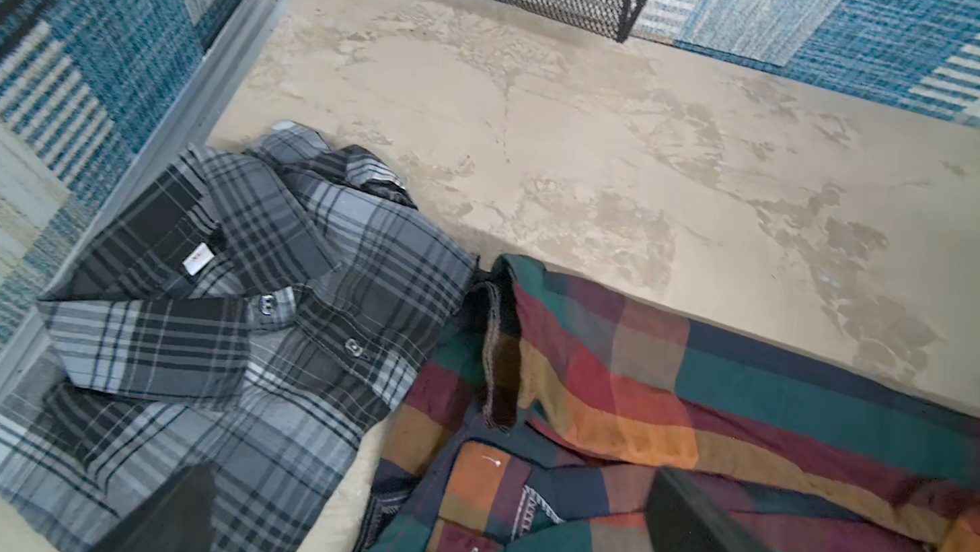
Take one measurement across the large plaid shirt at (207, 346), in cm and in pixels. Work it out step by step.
Real size ≈ 21.5 cm
Opposite edges: (78, 259), (357, 448)
Apparent size = √((357 − 78)² + (448 − 259)²) = 337 px
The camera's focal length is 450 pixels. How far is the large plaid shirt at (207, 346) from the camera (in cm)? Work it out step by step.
Depth = focal length × real size ÷ apparent size = 450 × 21.5 ÷ 337 = 28.7 cm
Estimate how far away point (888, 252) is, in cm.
41.8
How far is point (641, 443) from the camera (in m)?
0.297
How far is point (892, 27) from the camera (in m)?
0.480
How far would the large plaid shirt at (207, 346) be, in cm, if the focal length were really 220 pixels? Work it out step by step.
Depth = focal length × real size ÷ apparent size = 220 × 21.5 ÷ 337 = 14.0 cm
